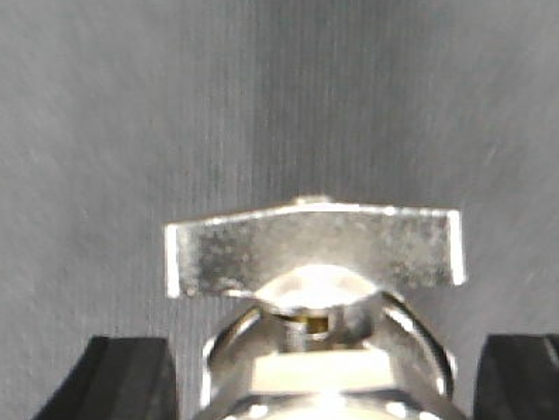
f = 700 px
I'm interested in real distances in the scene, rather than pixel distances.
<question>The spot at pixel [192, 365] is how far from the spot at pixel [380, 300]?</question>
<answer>11.5 centimetres</answer>
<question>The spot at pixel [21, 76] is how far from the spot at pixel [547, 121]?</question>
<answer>16.6 centimetres</answer>
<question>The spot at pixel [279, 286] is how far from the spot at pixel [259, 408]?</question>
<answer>2.8 centimetres</answer>
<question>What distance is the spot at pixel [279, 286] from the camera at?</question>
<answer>11.5 centimetres</answer>
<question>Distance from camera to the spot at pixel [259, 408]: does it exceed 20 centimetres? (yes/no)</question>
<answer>No</answer>
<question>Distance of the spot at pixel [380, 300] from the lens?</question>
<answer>12.7 centimetres</answer>
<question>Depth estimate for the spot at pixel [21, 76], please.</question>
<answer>23.0 centimetres</answer>
